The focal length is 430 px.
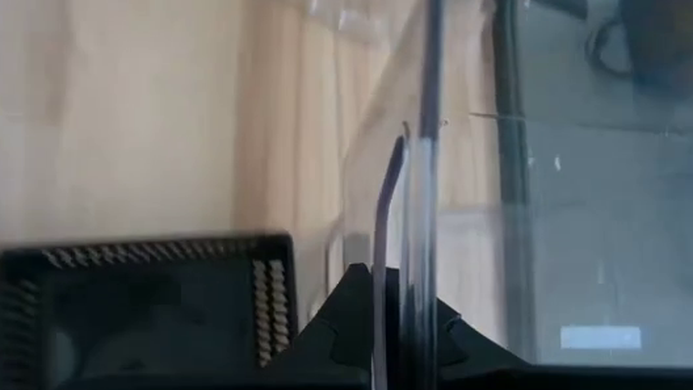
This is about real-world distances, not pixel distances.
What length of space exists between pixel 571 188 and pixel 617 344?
0.156 metres

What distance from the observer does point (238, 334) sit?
292mm

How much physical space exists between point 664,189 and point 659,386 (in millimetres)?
527

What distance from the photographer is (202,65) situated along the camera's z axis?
32.0cm

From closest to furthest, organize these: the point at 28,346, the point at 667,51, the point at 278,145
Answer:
the point at 28,346
the point at 278,145
the point at 667,51

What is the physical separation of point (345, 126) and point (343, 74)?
0.159 feet

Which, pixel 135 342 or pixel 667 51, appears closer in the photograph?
pixel 135 342

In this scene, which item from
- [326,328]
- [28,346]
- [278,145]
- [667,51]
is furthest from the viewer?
[667,51]

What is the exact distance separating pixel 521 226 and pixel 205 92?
31.8 cm

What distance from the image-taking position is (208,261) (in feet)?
0.958

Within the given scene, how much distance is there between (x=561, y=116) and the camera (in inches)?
18.11

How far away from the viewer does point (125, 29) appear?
0.976 feet

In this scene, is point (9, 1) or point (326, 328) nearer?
point (326, 328)

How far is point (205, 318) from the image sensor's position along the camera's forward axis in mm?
284

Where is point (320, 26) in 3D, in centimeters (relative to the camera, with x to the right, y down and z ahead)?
(-2.3, -14.8, 37.8)

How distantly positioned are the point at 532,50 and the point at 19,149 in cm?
47.6

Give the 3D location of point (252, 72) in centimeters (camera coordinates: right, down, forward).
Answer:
(-7.5, -9.7, 34.0)

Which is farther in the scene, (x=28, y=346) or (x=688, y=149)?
(x=688, y=149)

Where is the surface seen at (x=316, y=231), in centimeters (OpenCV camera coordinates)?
(-2.5, 3.1, 35.4)

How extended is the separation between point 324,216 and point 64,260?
189 mm

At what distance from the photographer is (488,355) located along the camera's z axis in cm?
6.2

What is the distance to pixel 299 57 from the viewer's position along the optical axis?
36.5 centimetres

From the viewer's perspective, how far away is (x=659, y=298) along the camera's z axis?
1.401ft
